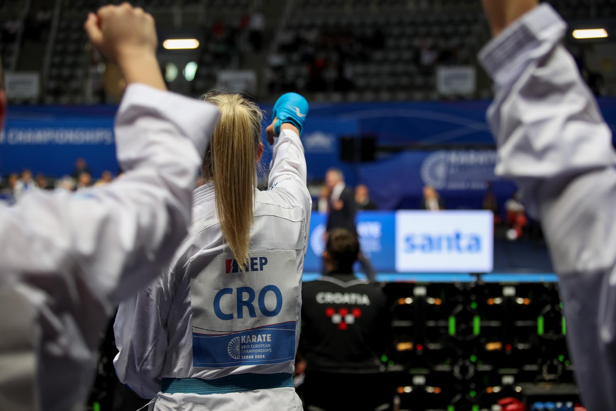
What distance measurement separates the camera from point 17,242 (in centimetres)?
83

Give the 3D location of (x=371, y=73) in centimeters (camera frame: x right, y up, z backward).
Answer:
(208, 429, -1952)

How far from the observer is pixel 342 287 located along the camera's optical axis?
4.03 meters

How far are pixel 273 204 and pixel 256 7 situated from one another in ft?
71.9

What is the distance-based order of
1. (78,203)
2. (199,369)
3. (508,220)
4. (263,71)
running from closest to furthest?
(78,203), (199,369), (508,220), (263,71)

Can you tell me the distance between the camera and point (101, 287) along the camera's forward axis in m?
0.88

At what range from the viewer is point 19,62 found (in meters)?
21.0

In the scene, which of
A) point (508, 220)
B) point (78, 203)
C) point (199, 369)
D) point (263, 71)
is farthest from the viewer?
point (263, 71)

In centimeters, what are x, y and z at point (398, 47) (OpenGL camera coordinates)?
(309, 540, -2042)

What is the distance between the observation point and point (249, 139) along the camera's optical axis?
1875 mm

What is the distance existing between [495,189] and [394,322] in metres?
12.3

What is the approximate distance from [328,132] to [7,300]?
50.5 feet

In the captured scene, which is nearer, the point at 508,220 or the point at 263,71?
the point at 508,220

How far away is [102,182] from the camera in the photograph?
13.5 meters

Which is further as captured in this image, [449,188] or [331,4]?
[331,4]

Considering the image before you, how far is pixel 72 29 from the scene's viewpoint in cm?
2214

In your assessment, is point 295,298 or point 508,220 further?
point 508,220

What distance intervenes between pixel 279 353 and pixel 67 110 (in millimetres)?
17054

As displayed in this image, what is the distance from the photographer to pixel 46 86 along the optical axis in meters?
20.0

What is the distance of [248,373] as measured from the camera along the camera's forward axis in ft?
5.94

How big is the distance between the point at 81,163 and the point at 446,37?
12.5m

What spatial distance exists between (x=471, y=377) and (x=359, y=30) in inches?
699

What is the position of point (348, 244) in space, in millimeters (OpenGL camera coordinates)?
(288, -276, -4250)
